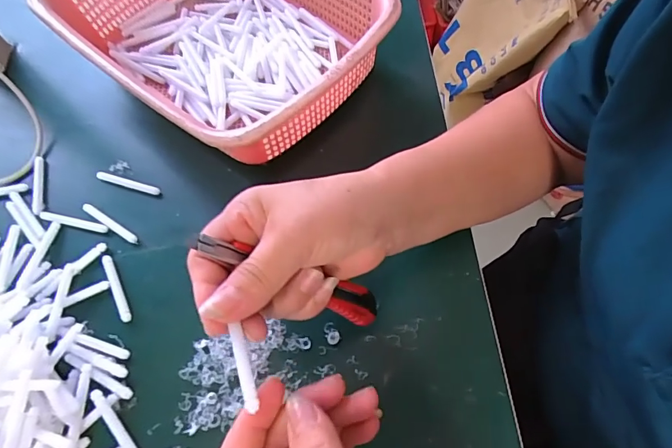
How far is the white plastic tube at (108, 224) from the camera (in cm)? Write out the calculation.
Edge pixels: (82, 205), (138, 243)
True span ~ 5.6 cm
Span in pixels = sqrt((138 - 82)**2 + (243 - 205)**2) = 68 px
Focal length ~ 430 px
Depth = focal length * true span / span in pixels = 430 * 5.6 / 68 = 35.4 cm
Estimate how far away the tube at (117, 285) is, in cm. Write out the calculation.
Edge pixels: (105, 255), (128, 323)
True span ~ 5.5 cm
Span in pixels = sqrt((128 - 105)**2 + (323 - 255)**2) = 72 px
Depth = focal length * true span / span in pixels = 430 * 5.5 / 72 = 32.8 cm
